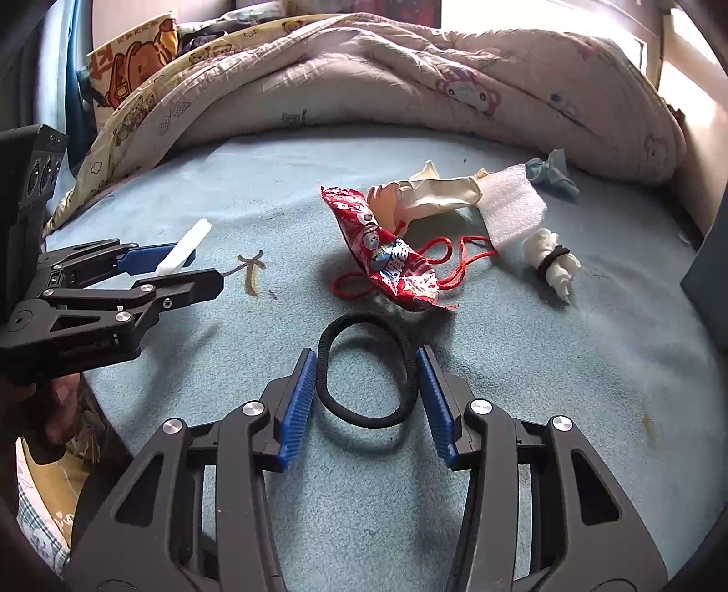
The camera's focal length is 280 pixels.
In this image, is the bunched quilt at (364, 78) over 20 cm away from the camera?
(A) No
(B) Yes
(B)
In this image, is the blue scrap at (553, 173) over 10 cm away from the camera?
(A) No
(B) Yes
(B)
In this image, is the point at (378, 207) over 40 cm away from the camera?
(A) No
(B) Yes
(A)
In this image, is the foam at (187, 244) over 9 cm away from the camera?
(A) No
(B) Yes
(B)
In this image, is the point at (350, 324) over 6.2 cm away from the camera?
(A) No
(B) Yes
(B)
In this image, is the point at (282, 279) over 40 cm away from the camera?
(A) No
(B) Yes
(A)
